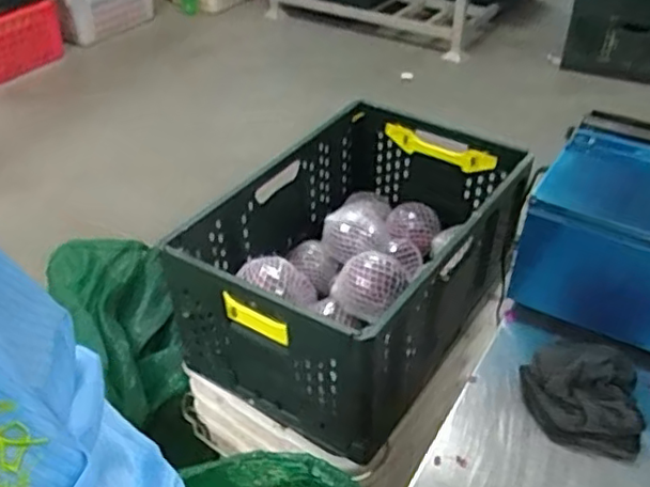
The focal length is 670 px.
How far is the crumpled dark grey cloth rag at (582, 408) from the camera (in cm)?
75.9
